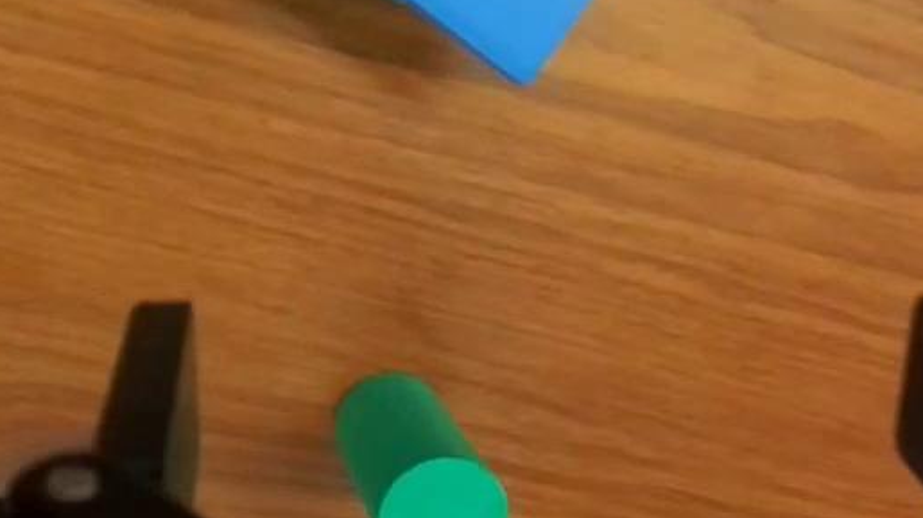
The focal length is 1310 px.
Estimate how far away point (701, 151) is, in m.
0.356
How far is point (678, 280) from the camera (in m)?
0.362
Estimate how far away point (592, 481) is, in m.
0.371
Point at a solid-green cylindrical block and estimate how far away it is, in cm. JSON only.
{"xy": [427, 486], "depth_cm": 29.6}
